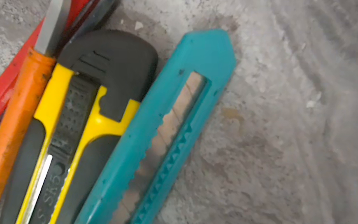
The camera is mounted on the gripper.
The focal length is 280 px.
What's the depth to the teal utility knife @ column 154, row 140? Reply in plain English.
4.3 inches from the camera.
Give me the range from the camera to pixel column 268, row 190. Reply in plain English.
Close to 4.5 inches.
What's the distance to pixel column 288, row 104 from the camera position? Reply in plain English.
4.4 inches.
